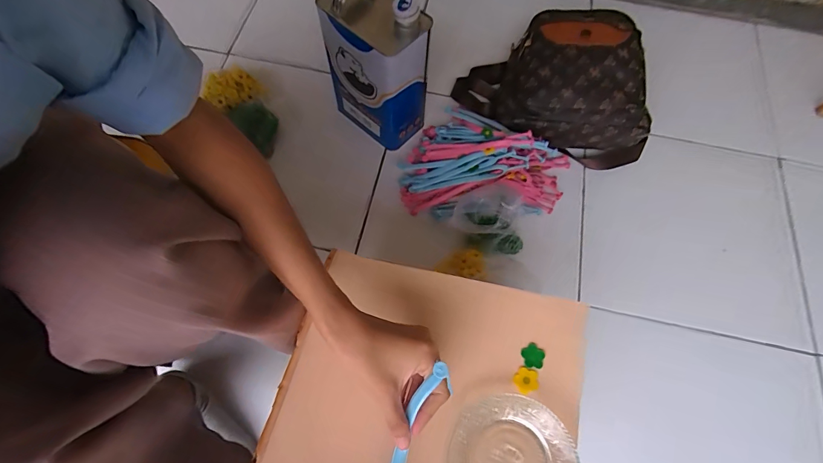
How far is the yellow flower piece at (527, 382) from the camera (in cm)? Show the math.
Opposite edges: (525, 367), (525, 395)
Physical span: about 2.8 cm
Span in pixels = 395 - 367 = 28 px
Focal length: about 380 px
Depth = focal length * physical span / span in pixels = 380 * 2.8 / 28 = 38.0 cm
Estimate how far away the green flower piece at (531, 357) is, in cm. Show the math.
Opposite edges: (532, 342), (532, 368)
Physical span: about 2.7 cm
Span in pixels = 368 - 342 = 26 px
Depth = focal length * physical span / span in pixels = 380 * 2.7 / 26 = 39.5 cm
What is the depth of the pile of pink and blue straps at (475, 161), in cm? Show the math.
Opposite edges: (402, 165), (570, 163)
Physical span: about 30.7 cm
Span in pixels = sqrt((570 - 402)^2 + (165 - 163)^2) = 168 px
Depth = focal length * physical span / span in pixels = 380 * 30.7 / 168 = 69.4 cm
